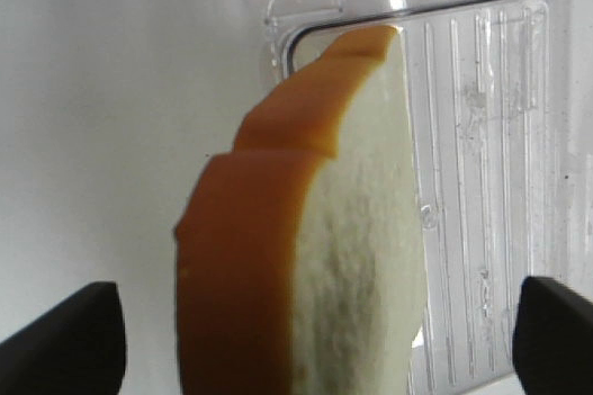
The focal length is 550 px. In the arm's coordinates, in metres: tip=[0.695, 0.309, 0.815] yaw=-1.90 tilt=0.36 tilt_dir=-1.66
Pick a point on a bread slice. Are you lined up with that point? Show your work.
Bread slice: pixel (302, 270)
Where the gripper would land: (318, 318)
Offset right in the image: about -0.013 m
Offset up in the image: about 0.027 m
Image right, in the arm's axes = (cos(yaw), sin(yaw)) = (cos(-1.90), sin(-1.90)) = (-0.323, -0.946)
Image up, in the arm's axes = (-sin(yaw), cos(yaw)) = (0.946, -0.323)
Move = offset right * image right + offset up * image up = -0.013 * (-0.323, -0.946) + 0.027 * (0.946, -0.323) = (0.030, 0.004) m
Goal = tip + move = (0.695, 0.309) + (0.030, 0.004) = (0.725, 0.313) m
Length of the move = sqrt(0.030^2 + 0.004^2) = 0.030 m
Lined up (within 0.02 m)? 0.030 >= 0.02, so no
